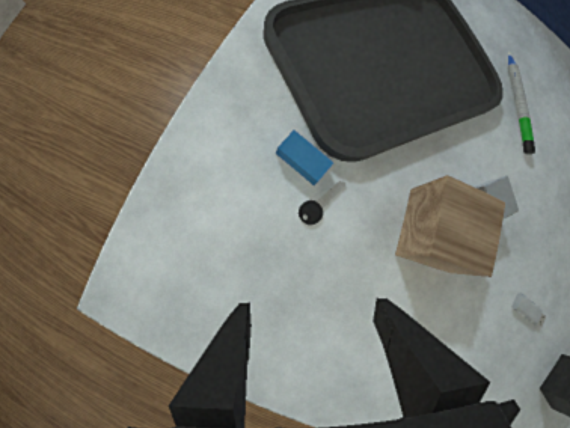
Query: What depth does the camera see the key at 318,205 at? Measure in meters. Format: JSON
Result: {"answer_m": 0.261}
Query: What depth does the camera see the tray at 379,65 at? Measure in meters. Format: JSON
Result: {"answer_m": 0.282}
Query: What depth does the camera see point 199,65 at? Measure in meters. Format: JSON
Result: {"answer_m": 1.199}
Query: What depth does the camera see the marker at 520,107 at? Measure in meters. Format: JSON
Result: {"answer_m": 0.291}
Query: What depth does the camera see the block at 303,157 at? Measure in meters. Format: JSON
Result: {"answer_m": 0.249}
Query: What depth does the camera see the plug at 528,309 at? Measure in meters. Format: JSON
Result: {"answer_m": 0.268}
